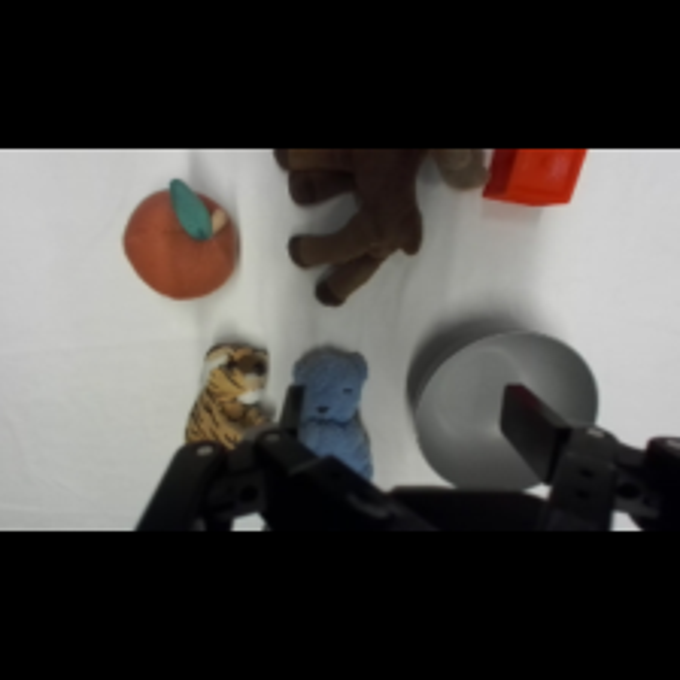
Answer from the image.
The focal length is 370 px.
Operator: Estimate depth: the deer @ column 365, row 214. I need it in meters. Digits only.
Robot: 0.303
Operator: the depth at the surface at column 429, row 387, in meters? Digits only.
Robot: 0.399
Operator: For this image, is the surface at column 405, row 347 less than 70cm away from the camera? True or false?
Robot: True
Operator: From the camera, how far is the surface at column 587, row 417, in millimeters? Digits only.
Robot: 383
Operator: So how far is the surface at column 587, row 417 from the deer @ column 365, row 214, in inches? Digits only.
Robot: 12.2
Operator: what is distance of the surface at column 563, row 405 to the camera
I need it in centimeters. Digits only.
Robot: 39.9
